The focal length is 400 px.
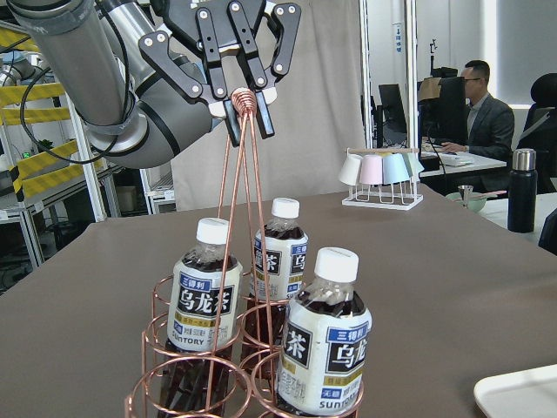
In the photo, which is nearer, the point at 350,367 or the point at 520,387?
the point at 350,367

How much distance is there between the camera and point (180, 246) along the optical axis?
3.630ft

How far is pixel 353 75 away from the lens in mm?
1978

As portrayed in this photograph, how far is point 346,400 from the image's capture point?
12.93 inches

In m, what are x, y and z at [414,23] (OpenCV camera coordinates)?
(0.457, -0.621, 1.359)

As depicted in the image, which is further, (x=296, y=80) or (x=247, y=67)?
(x=296, y=80)

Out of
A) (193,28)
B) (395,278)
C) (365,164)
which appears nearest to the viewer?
(193,28)

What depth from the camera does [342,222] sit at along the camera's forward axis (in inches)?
45.84

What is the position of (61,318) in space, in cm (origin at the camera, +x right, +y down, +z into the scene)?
(-42.5, 21.5, 78.3)

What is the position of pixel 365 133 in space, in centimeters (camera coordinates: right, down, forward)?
(44.2, -37.9, 206.0)

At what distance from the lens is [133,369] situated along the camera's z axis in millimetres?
600

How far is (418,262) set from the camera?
85.3cm

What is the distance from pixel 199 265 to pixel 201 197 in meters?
1.78

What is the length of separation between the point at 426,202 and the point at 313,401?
1.05 meters

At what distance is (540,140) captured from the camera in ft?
8.85

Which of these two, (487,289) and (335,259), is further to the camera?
(487,289)

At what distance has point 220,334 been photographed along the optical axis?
1.233ft

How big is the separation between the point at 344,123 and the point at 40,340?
1645mm

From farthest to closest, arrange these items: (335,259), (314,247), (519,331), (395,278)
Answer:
1. (314,247)
2. (395,278)
3. (519,331)
4. (335,259)

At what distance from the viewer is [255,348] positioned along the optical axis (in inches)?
16.99

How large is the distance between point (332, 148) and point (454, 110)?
688 mm

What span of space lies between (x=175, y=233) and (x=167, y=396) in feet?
2.88

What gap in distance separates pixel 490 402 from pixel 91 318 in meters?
0.68
